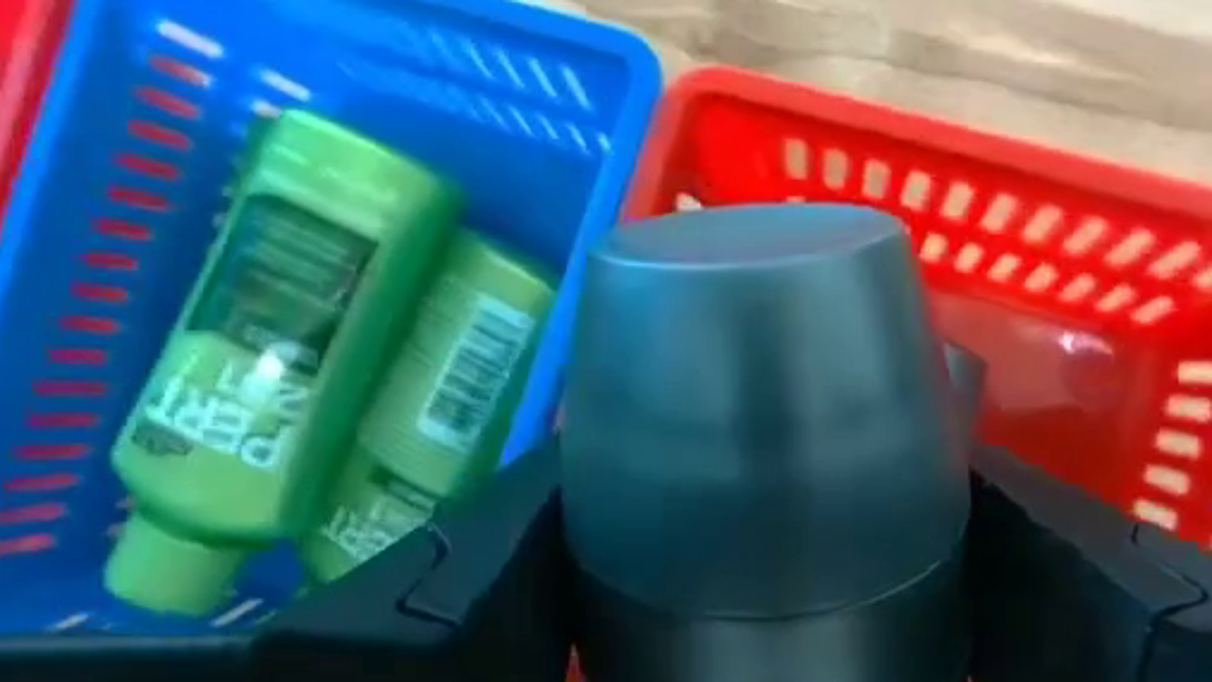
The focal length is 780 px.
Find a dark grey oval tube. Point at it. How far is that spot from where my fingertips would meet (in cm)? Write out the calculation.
Where the fingertips would meet: at (772, 469), depth ≈ 10.9 cm
Dark grey oval tube: at (766, 431), depth ≈ 6.5 cm
Forward = object depth - fingertip depth = 6.5 - 10.9 = -4.4 cm
Right of the fingertips ≈ -0.5 cm
Down from the fingertips ≈ -1.0 cm
Total distance = √(forward² + right² + down²) = √((-4.4)² + (-0.5)² + (-1.0)²) = 4.5 cm
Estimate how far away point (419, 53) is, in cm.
15.4
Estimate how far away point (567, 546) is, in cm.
8.5
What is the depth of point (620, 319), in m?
0.071
